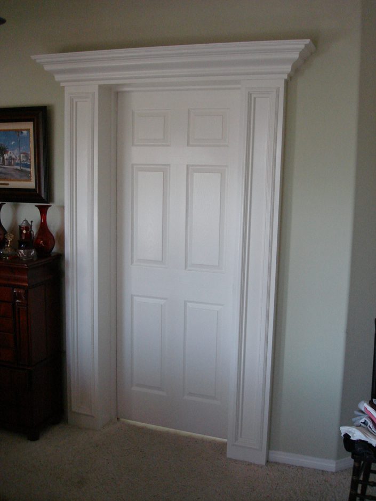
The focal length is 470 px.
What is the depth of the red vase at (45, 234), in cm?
278.1
